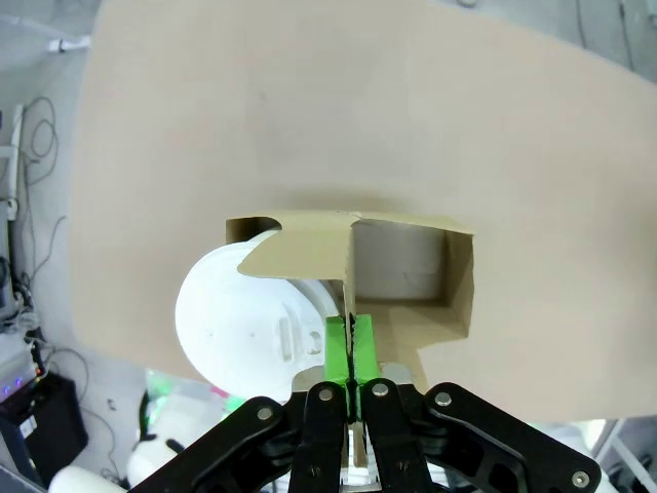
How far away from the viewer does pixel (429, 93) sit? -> roughly 438 millimeters
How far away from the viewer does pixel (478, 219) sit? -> roughly 463 millimeters
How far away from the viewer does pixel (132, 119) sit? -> roughly 473 millimeters
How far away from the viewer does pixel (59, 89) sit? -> roughly 1345 millimeters
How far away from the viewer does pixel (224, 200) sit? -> roughly 486 millimeters
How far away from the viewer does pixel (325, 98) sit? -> roughly 450 millimeters
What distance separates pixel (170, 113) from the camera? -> roughly 468 millimeters
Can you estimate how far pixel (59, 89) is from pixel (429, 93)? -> roughly 1795 millimeters
